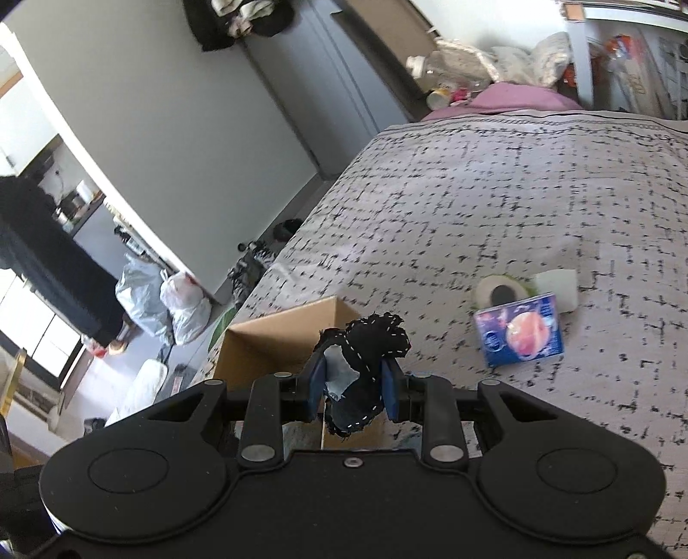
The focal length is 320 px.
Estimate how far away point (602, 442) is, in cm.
4.8
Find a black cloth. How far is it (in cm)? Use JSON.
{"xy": [369, 340], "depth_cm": 13.9}
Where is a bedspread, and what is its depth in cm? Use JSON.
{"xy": [440, 206], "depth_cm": 44.8}
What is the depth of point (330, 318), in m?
0.299
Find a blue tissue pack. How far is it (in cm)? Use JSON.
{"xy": [519, 330], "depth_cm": 23.6}
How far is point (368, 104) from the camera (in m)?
1.232
